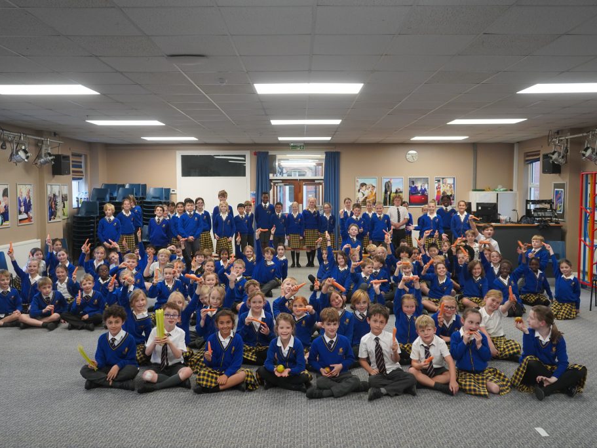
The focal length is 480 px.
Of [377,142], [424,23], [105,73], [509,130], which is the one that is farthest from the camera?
[377,142]

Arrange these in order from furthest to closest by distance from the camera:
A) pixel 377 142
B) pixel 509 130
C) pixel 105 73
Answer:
pixel 377 142 > pixel 509 130 > pixel 105 73

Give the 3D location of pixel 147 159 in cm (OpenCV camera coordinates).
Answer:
(-400, -170, 1254)

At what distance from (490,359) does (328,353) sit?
1732 mm

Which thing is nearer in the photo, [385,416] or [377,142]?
[385,416]

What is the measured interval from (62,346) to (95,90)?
2.98 metres

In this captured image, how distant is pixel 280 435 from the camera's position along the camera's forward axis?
3301 millimetres

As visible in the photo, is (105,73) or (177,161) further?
(177,161)

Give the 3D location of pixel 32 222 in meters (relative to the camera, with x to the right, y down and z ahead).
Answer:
(-5.25, -0.03, 9.36)

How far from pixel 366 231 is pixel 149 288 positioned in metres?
4.69

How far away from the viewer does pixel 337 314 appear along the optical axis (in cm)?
414

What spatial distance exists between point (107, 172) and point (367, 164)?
22.6 feet

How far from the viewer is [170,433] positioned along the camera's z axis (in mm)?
3310

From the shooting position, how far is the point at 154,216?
1167cm

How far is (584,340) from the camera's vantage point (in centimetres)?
545

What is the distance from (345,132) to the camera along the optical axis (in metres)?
9.81

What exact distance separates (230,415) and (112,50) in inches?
124

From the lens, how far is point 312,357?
4242 mm

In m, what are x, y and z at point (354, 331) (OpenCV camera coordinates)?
(0.58, 1.10, 4.85)

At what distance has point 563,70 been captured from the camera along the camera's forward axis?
476 cm

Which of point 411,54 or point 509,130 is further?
point 509,130

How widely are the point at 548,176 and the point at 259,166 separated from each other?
268 inches

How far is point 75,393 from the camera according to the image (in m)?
3.98
